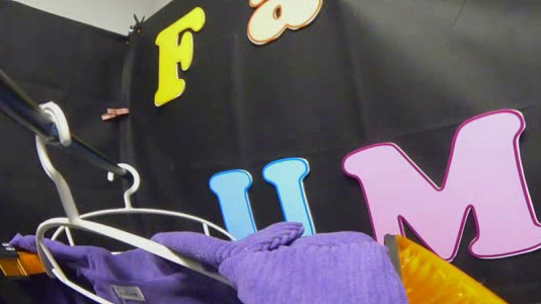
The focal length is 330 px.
- What's the distance from my viewpoint to pixel (485,24)?
Options: 760 mm | 411 mm
- 411 mm
- Estimate the camera's range to pixel (490,230).
Options: 87 mm | 40 mm | 188 mm | 407 mm
- 407 mm
- please estimate depth for pixel (312,161)
Options: 396 mm | 248 mm | 155 mm | 632 mm
- 632 mm
- Depth reading at pixel (346,202)?
Options: 1353 mm | 583 mm | 2062 mm | 888 mm
- 583 mm
- Please report the distance between the lens and pixel (242,0).
Options: 806 mm | 3474 mm | 388 mm | 1673 mm
- 806 mm
